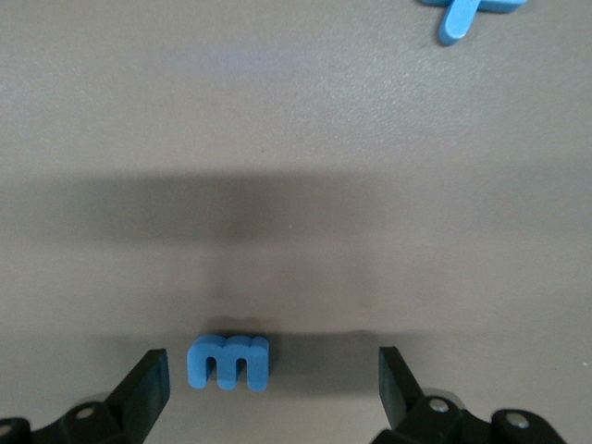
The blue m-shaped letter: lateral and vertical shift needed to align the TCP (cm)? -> Left 2.0 cm / down 0.1 cm.
